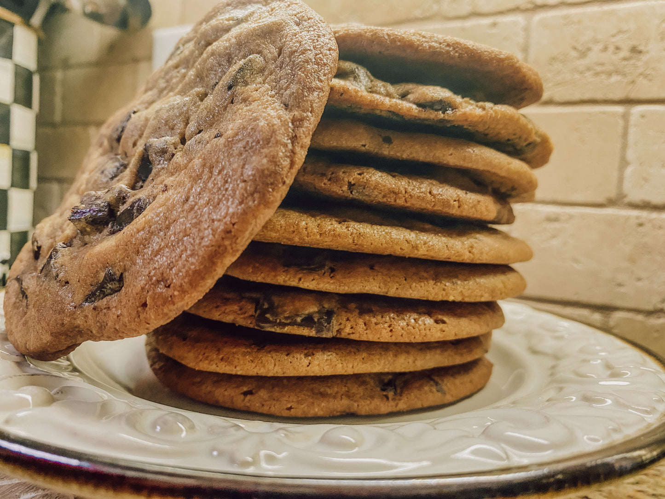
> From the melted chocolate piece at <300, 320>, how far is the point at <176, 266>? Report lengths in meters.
~0.036m.
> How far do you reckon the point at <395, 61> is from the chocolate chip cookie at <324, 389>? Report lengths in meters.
~0.084m.
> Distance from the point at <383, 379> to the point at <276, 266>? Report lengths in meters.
~0.041m.
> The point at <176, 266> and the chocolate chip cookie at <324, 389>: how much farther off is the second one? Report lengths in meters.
~0.030m.
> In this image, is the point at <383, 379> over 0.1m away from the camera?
Yes.
